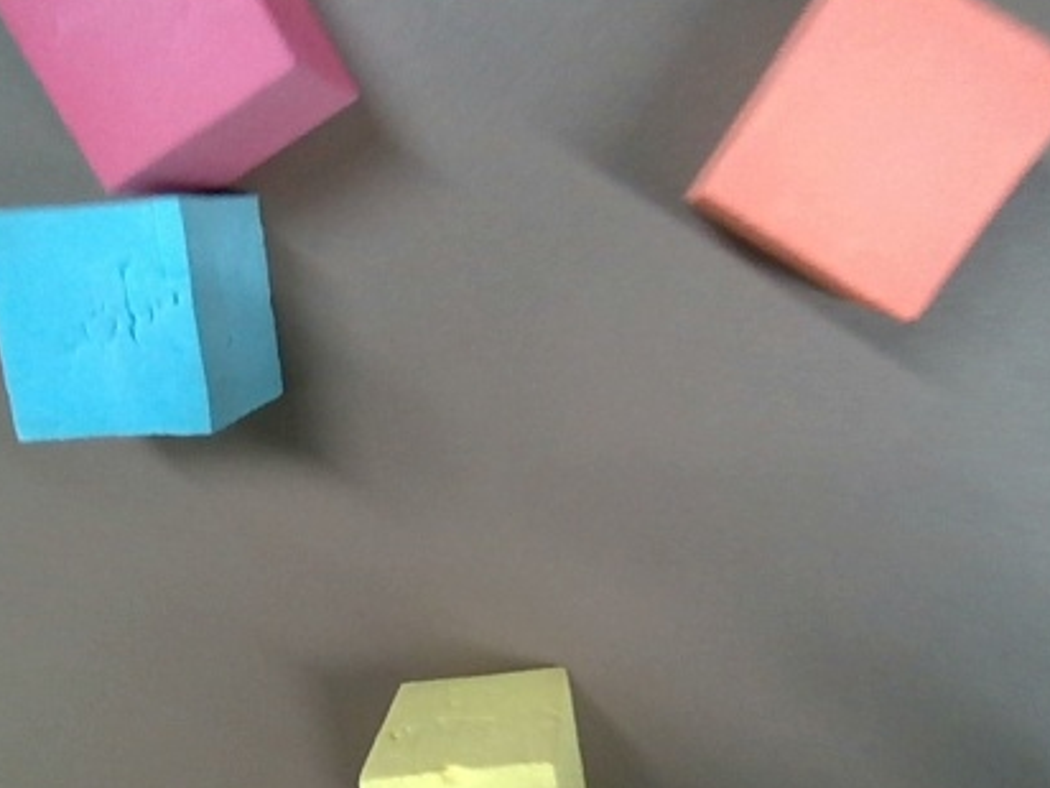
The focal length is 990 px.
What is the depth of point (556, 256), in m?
0.297
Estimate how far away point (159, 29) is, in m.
0.236
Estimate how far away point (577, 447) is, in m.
0.315
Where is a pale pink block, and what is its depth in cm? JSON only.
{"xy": [179, 49], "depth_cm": 23.7}
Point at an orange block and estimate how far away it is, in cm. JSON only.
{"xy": [911, 100], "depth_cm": 22.2}
